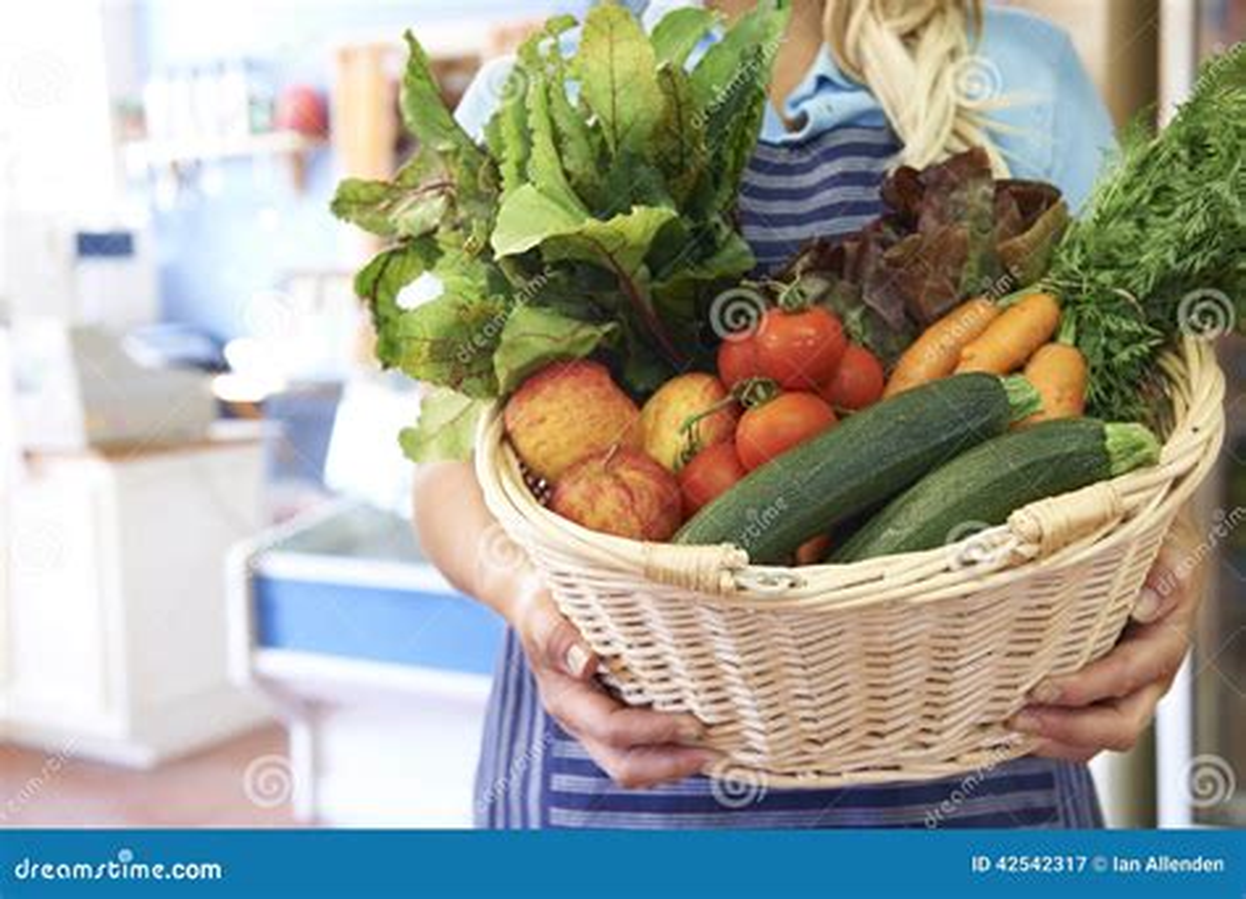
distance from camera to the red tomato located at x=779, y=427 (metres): 1.16
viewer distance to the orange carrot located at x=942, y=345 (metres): 1.21
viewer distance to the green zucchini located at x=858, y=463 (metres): 1.13
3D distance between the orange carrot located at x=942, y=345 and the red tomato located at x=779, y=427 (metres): 0.12
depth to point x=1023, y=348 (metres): 1.21
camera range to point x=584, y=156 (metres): 1.20
